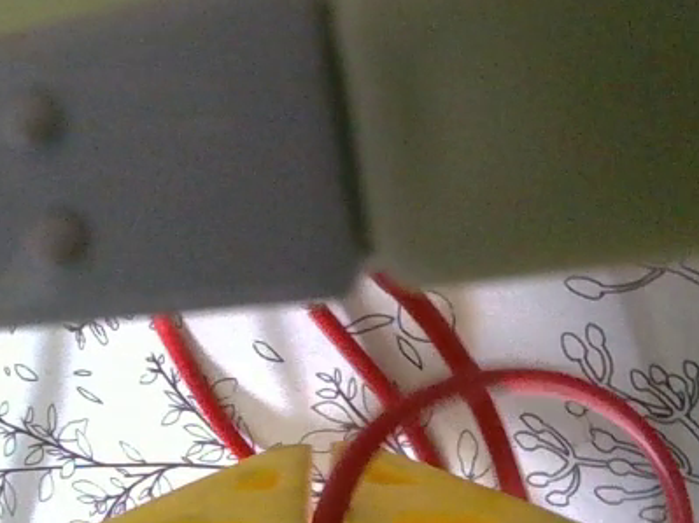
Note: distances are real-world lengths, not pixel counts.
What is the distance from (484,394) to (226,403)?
44 mm

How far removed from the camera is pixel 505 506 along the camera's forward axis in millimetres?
74

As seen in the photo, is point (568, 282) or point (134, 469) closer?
point (568, 282)

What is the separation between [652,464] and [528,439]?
0.018 meters

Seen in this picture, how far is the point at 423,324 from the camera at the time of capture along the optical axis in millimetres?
110

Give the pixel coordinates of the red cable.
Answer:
(528, 380)

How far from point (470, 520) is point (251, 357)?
55 millimetres

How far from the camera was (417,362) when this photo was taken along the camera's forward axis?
11.1cm

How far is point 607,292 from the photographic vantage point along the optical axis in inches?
4.03

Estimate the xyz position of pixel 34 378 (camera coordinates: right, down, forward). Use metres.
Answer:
(-0.060, 0.022, 0.129)

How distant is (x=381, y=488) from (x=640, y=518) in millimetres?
54

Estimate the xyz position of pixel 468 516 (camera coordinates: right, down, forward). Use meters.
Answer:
(0.012, 0.026, 0.072)

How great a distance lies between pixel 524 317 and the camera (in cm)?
10.6

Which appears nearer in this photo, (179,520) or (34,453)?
(179,520)

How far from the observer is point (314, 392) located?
11.7 cm

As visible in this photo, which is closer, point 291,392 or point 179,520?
point 179,520

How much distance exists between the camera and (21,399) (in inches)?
5.16

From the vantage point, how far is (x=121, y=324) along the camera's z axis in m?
0.122
